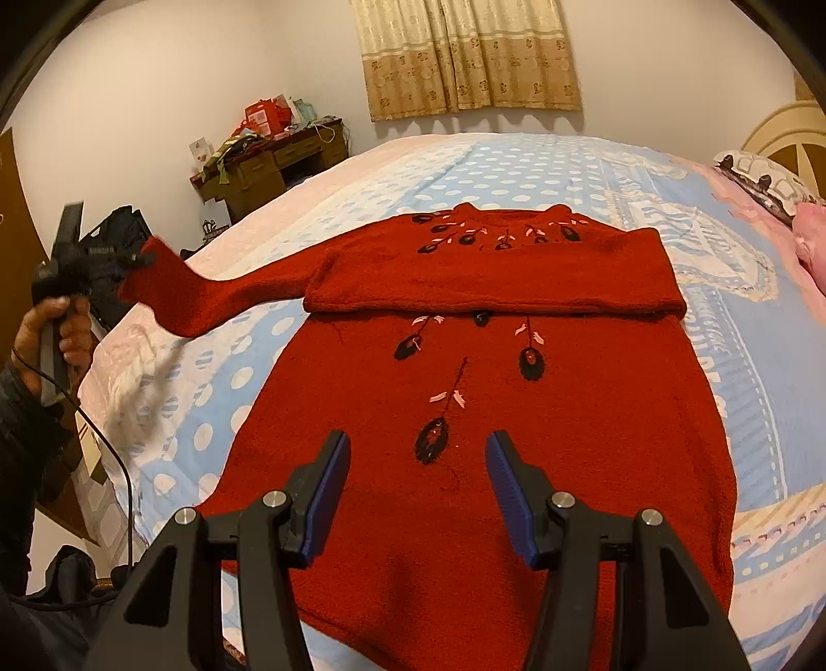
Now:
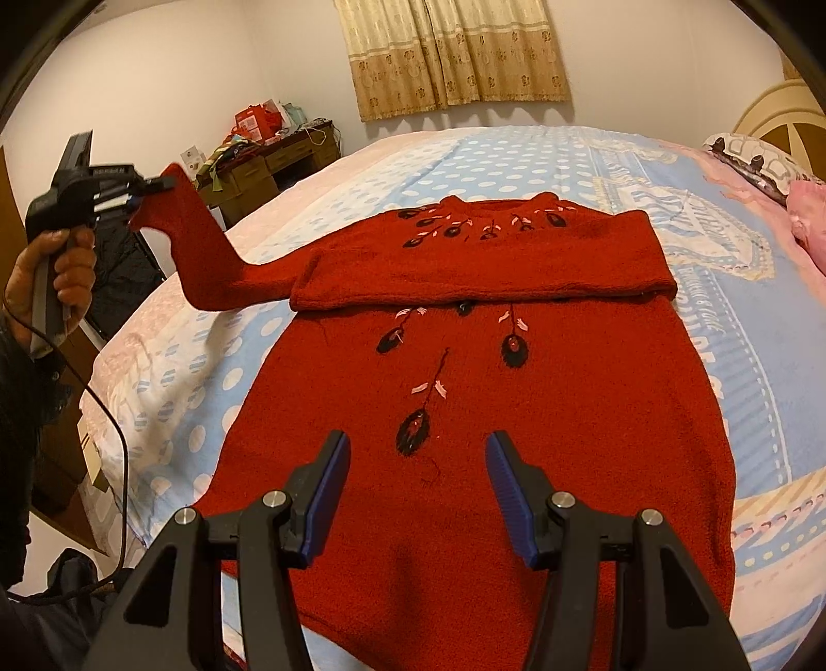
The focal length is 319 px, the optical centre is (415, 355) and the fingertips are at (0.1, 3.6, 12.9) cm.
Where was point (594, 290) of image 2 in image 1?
[609, 306]
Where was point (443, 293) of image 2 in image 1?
[460, 302]
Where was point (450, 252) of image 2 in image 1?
[466, 261]
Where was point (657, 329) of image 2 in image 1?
[667, 347]
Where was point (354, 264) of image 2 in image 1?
[368, 267]
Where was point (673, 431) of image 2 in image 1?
[680, 447]
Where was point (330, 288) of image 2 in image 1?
[344, 290]
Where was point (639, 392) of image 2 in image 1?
[650, 408]
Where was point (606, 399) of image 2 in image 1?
[619, 414]
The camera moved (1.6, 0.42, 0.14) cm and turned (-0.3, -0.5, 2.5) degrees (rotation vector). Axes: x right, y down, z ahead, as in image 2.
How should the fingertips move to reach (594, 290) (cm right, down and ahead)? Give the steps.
Same point in image 1: (609, 306)
Lens distortion: too large to triangulate
Depth ~ 22.9 cm
Right of the camera ~ 14.8 cm
Down from the camera ~ -5.4 cm
Offset = (right, down, depth) - fingertips = (14.8, -5.4, 22.9) - (0.1, 3.6, 12.9) = (14.7, -9.0, 10.0) cm
Would closing now pinch that exact spot? no
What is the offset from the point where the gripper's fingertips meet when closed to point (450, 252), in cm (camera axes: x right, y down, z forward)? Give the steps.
Same point in image 1: (466, 261)
Lens distortion: small
Corrected for the turn = (466, 261) rotated by (0.3, 0.5, -2.5) degrees = (465, 257)
Parallax in x = 465 - 450 = 15 px
Pixels from centre = 465 - 415 = 50 px
Depth = (focal length * move right - pixels from centre * move ahead) / parallax = (319 * 1.6 - 50 * 0.14) / 15 = (510.4 - 7) / 15 = 503.4 / 15 = 33.6 cm
Right of the camera ~ 3.9 cm
Down from the camera ~ -11.3 cm
Offset = (right, down, depth) - fingertips = (3.9, -11.3, 33.6) - (0.1, 3.6, 12.9) = (3.8, -14.9, 20.7) cm
Would closing now pinch that exact spot? no
